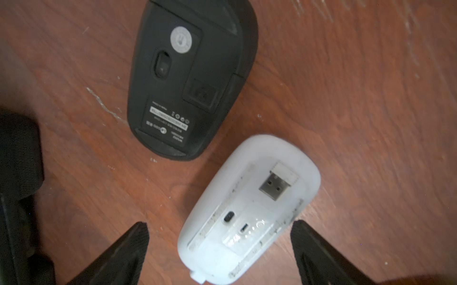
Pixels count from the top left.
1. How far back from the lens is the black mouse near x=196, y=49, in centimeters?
Estimated at 8.5 centimeters.
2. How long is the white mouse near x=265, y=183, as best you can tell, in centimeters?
11.4 centimeters end to end.
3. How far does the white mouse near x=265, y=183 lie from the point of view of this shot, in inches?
The white mouse near x=265, y=183 sits about 3.9 inches away.
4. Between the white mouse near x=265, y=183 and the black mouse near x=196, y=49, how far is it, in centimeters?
About 8.2 centimeters apart.
